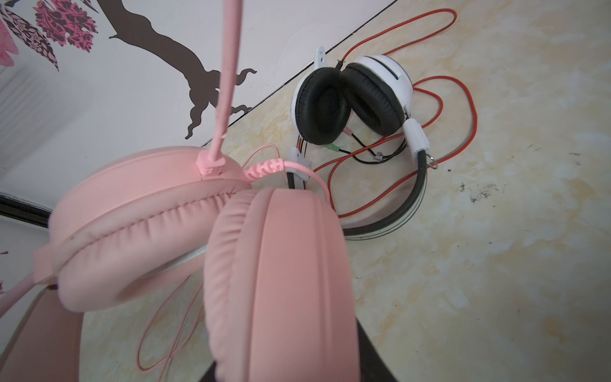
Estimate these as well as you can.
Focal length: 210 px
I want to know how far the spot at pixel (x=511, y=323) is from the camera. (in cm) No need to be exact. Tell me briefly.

17cm.

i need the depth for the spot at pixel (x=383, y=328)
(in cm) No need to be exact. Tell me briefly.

About 20cm from the camera.

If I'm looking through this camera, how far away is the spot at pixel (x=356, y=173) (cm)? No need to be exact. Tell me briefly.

Somewhere near 30cm.

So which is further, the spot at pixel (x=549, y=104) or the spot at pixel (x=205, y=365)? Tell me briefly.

The spot at pixel (x=205, y=365), I'd say.

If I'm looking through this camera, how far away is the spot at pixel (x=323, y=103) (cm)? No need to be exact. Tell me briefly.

Looks like 30cm.

